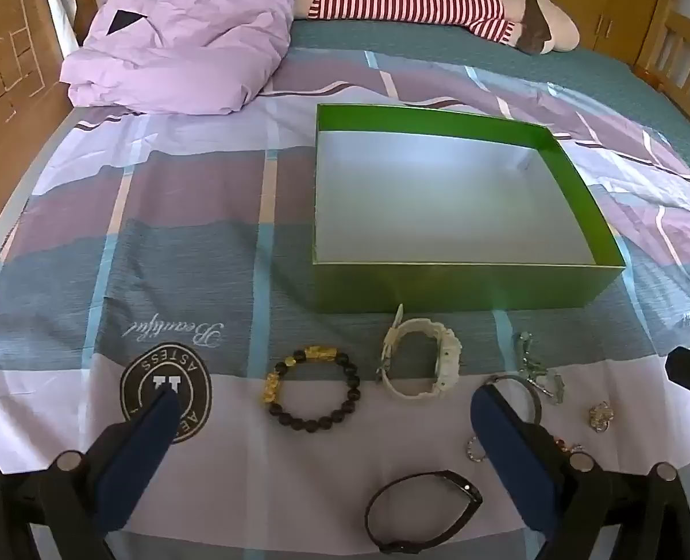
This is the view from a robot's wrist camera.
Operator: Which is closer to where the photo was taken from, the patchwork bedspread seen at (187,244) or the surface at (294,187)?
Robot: patchwork bedspread seen at (187,244)
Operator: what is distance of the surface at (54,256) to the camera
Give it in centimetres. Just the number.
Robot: 30.3
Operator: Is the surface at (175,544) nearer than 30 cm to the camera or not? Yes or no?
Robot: Yes
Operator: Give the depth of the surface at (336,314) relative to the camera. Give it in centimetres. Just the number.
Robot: 28.7
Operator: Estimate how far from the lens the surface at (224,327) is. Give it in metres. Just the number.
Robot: 0.274
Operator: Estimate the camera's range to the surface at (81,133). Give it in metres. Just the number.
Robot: 0.432
